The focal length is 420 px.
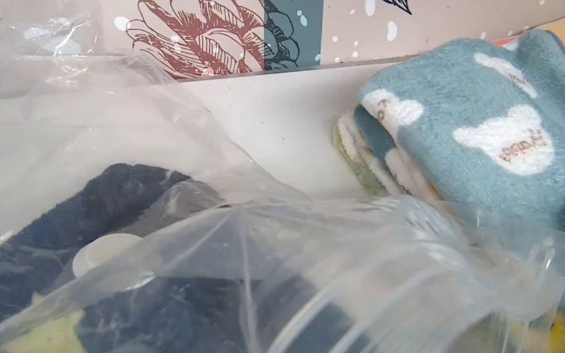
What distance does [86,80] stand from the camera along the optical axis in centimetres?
51.5

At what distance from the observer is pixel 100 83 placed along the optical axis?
51.8 centimetres

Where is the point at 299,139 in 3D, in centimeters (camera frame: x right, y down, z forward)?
(1.8, -4.2, 50.6)

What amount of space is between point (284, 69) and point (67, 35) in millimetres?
303

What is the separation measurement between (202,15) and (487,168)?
400 millimetres

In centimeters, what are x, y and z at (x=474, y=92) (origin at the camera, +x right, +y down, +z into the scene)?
(15.8, -6.6, 35.6)

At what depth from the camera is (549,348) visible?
0.872 feet

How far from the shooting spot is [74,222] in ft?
1.225

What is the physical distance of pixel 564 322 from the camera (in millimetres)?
270

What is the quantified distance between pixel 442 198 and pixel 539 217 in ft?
0.206

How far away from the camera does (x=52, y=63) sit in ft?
1.670

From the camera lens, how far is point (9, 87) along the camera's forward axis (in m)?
0.497

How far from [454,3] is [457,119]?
389mm

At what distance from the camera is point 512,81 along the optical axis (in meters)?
0.375

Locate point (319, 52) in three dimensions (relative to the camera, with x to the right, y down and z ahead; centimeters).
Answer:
(5.4, -17.6, 63.5)

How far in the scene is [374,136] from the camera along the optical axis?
417 millimetres

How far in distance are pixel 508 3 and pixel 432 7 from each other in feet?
0.440
